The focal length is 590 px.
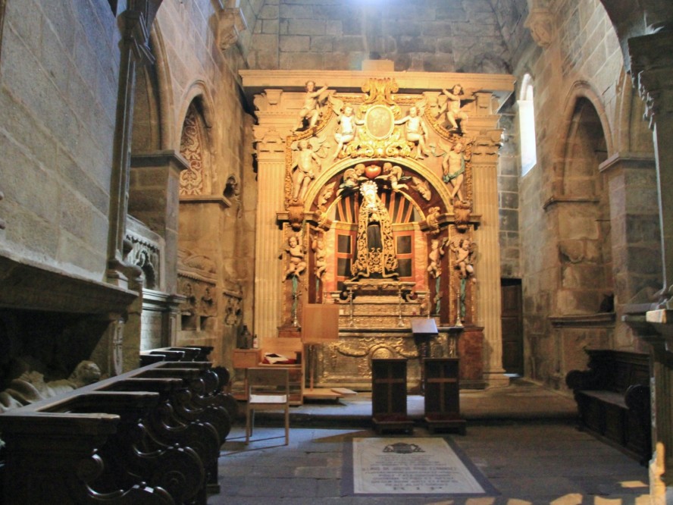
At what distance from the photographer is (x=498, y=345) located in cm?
1063

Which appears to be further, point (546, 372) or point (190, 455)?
point (546, 372)

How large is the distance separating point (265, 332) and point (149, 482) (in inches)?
315

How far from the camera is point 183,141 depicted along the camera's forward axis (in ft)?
30.1

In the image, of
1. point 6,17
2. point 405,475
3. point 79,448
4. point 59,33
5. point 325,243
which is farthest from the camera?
point 325,243

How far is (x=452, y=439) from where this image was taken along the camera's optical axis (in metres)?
6.14

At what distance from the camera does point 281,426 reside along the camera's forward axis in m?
6.87

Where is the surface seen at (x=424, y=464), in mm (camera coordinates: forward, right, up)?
(5066, 760, -1824)

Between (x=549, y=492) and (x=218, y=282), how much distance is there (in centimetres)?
634

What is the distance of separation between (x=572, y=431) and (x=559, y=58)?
6395 mm

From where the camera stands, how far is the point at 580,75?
9098 mm

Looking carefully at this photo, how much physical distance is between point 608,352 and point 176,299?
5135mm

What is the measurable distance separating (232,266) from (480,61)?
680 cm

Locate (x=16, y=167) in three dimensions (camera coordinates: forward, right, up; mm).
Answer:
(2515, -1364, 363)

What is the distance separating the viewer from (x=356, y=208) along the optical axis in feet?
38.7

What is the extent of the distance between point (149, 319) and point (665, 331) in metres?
4.96

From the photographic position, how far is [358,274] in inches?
420

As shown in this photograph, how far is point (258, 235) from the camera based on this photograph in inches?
424

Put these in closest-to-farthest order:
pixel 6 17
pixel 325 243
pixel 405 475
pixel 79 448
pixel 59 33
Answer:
1. pixel 79 448
2. pixel 6 17
3. pixel 59 33
4. pixel 405 475
5. pixel 325 243

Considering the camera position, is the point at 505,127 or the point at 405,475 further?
the point at 505,127

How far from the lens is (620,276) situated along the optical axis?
25.7 feet

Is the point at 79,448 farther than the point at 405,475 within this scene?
No

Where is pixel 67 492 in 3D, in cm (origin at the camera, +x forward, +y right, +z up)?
(189, -86, -77)
